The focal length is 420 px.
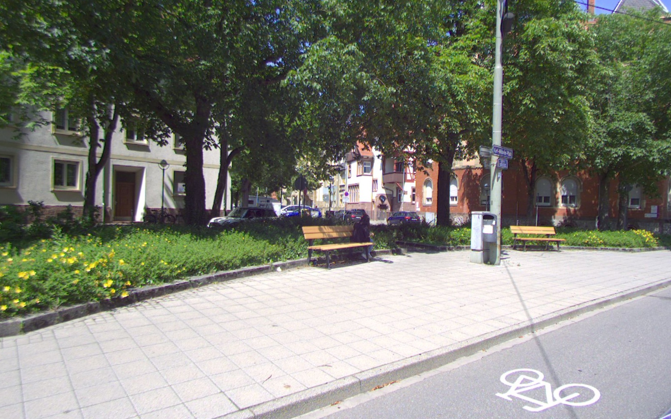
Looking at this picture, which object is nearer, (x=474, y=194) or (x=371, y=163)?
(x=474, y=194)

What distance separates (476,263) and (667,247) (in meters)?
14.1

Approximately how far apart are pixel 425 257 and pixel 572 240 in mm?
8482

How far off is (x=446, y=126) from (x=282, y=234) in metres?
7.36

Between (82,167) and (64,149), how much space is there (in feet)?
4.15

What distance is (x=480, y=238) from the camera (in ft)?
35.8

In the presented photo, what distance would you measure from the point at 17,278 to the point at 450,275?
279 inches

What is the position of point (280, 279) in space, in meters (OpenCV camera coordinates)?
(-0.95, 1.16, 7.14)

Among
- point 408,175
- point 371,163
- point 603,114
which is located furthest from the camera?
point 371,163

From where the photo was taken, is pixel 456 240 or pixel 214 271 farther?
pixel 456 240

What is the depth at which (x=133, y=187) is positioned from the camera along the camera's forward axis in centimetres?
2656

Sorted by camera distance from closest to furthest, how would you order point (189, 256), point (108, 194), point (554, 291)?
point (189, 256) → point (554, 291) → point (108, 194)

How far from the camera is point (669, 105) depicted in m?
21.0

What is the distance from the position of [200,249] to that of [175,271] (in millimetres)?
727

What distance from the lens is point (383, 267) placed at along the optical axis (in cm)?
914

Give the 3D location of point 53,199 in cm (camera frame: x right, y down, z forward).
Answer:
(-1532, -52, 2265)

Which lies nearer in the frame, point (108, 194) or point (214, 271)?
point (214, 271)

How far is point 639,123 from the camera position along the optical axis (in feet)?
66.2

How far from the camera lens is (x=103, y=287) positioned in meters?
5.15

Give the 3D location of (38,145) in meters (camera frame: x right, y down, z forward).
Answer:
(-15.70, -3.28, 22.08)

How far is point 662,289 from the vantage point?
892 cm

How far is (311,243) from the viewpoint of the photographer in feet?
31.3

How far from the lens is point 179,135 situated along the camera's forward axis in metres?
11.3
